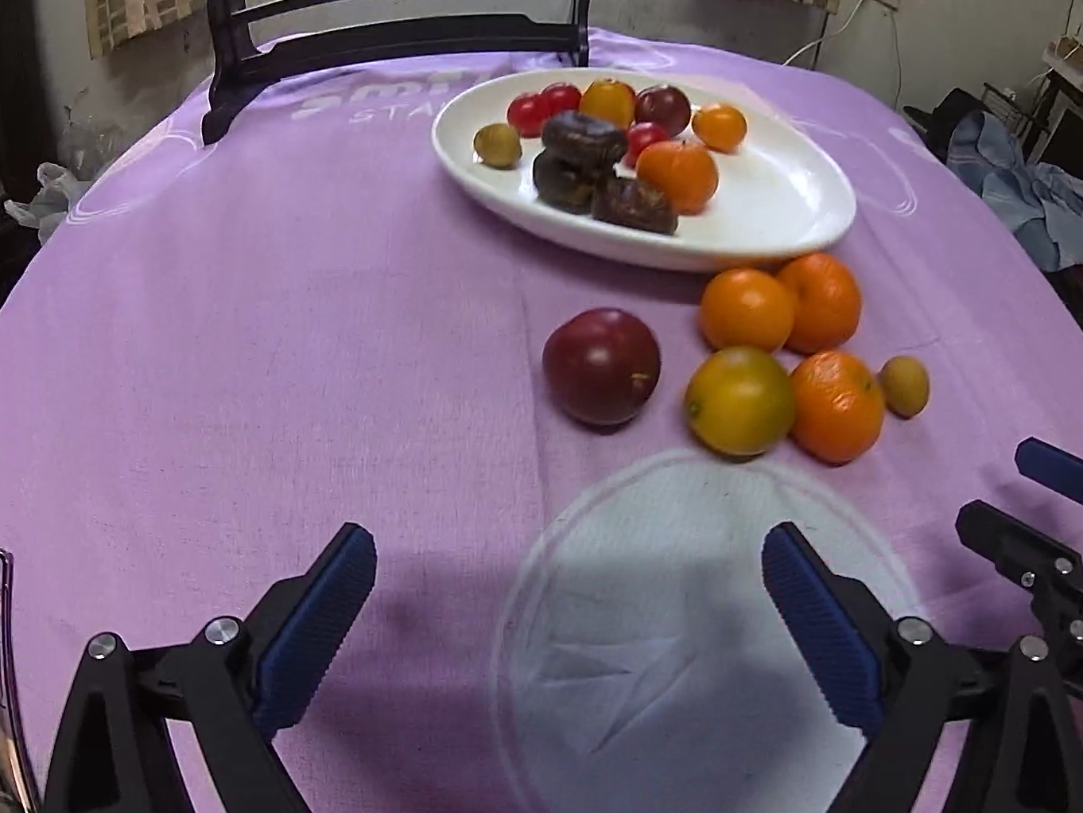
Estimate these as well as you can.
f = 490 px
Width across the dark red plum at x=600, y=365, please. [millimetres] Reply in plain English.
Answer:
Edge to edge, the dark red plum at x=600, y=365 spans 39 mm.
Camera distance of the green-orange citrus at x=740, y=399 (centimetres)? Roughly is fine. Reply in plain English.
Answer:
The range from the camera to the green-orange citrus at x=740, y=399 is 15 cm.
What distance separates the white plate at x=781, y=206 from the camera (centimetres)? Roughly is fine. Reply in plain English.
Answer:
In camera coordinates, the white plate at x=781, y=206 has a depth of 27 cm.
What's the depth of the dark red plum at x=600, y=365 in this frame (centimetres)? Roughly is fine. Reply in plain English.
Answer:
Looking through the camera, the dark red plum at x=600, y=365 is about 15 cm away.
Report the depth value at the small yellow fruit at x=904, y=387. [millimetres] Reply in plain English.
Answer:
The range from the camera to the small yellow fruit at x=904, y=387 is 180 mm.
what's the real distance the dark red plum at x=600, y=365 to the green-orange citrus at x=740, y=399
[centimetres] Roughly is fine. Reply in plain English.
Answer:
The distance from the dark red plum at x=600, y=365 to the green-orange citrus at x=740, y=399 is 5 cm.
